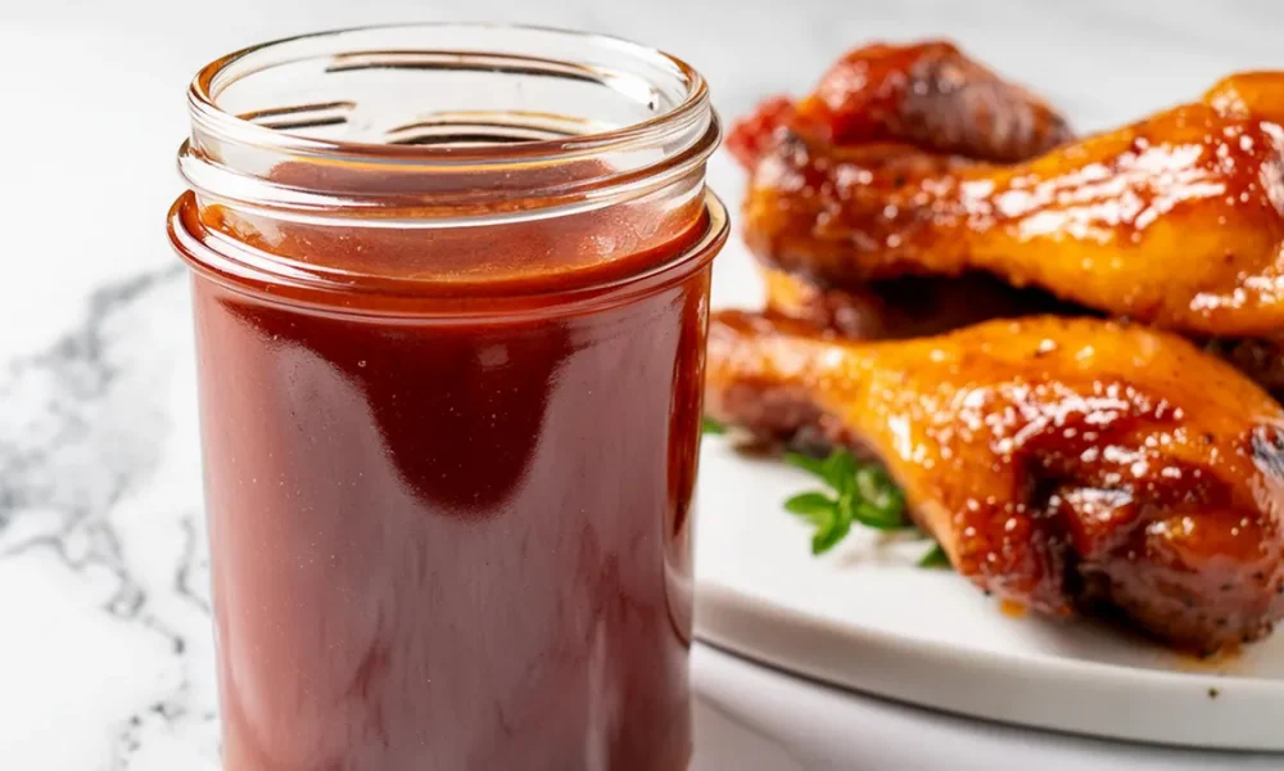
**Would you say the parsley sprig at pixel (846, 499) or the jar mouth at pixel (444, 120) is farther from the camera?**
parsley sprig

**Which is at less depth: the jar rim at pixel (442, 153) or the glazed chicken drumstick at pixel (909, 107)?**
jar rim

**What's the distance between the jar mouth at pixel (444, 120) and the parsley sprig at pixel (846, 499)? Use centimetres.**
11

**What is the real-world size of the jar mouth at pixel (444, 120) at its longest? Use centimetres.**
7

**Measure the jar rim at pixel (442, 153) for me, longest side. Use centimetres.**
7

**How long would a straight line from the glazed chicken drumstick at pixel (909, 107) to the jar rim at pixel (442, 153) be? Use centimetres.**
20

